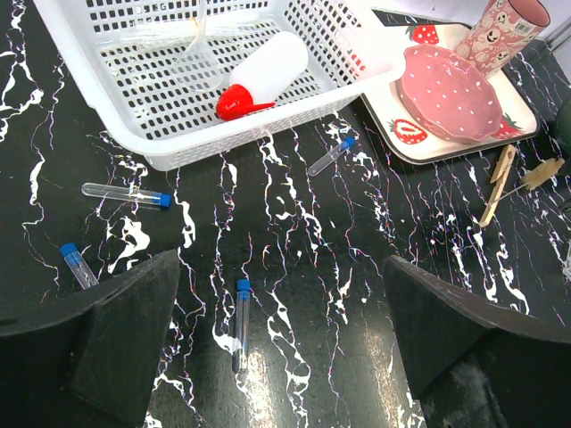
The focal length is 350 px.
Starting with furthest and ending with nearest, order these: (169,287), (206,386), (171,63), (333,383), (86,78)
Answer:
(171,63)
(333,383)
(206,386)
(86,78)
(169,287)

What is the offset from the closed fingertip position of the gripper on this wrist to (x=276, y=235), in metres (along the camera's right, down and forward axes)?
(-0.010, 0.002, 0.243)

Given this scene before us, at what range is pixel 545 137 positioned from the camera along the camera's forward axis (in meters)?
0.627

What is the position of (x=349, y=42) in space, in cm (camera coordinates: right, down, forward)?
(8.3, -23.2, 45.9)

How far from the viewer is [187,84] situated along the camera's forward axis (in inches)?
16.96

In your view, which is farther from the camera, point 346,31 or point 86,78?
point 346,31

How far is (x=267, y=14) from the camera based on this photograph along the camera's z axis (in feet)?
1.701

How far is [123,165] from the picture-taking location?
37.2cm

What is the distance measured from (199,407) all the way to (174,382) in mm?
31

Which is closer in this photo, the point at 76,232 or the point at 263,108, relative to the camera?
the point at 76,232

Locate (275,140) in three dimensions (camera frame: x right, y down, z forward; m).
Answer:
(-0.015, -0.098, 0.445)

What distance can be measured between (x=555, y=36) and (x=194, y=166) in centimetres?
91.6

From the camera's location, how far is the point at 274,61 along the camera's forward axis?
420 millimetres

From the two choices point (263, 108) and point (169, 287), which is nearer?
point (169, 287)

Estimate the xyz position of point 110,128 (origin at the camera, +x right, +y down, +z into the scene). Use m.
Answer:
(-0.138, -0.069, 0.271)

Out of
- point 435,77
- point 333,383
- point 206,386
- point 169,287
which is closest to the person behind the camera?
point 169,287

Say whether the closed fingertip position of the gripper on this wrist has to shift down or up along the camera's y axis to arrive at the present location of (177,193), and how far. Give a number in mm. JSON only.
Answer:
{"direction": "up", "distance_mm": 45}

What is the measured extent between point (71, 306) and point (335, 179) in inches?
15.28

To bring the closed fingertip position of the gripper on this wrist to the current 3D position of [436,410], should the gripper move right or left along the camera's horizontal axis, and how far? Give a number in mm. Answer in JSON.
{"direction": "right", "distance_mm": 45}

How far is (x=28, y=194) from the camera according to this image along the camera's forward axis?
33.2 centimetres

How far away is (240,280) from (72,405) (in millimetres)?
280

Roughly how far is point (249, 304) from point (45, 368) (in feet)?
0.943

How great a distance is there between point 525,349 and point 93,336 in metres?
0.092

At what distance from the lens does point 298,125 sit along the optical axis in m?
0.466

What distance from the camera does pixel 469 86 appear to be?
0.594m

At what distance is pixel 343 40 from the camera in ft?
1.526

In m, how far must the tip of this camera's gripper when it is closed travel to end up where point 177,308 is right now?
0.220
